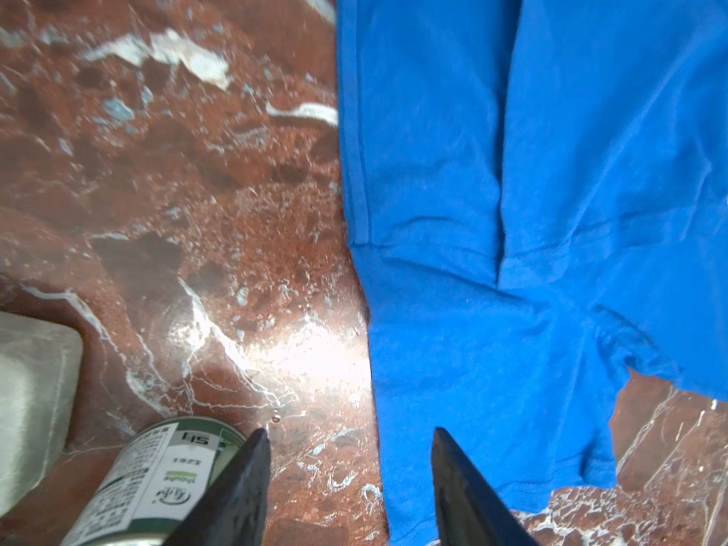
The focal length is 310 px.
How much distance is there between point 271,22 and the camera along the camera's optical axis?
13.3cm

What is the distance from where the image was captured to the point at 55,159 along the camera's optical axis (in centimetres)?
12.2

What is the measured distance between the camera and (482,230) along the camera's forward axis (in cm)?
17.4

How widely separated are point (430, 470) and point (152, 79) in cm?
24.6

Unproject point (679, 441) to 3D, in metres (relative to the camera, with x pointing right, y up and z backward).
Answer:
(0.248, -0.124, -0.255)

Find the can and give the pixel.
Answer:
(151, 472)

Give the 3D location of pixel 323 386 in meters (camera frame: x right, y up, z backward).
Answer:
(-0.023, -0.060, -0.171)

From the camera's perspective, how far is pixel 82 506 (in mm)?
149

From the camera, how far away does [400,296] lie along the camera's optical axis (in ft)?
0.56

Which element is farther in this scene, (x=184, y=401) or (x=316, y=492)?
(x=316, y=492)

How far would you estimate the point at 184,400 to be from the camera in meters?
0.15

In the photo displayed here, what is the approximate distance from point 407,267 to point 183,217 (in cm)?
11.3

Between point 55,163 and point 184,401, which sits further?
point 184,401

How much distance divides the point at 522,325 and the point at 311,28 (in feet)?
0.62

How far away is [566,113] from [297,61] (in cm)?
14.7

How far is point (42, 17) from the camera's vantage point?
0.11 metres

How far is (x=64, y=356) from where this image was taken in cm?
12.2

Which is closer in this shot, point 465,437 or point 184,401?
point 184,401
